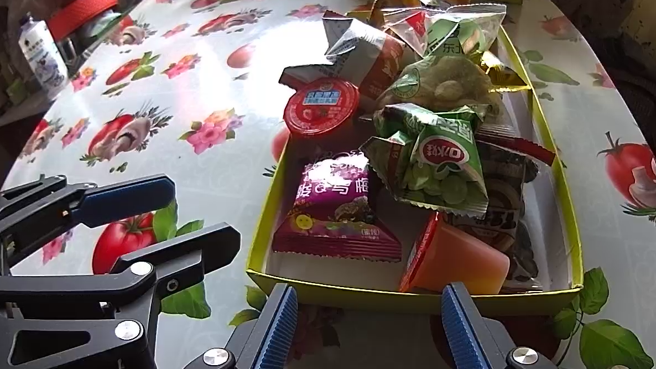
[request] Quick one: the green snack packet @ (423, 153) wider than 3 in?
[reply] No
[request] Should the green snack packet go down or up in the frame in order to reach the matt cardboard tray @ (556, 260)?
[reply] Down
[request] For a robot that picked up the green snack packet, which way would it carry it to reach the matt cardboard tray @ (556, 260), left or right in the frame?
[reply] Right
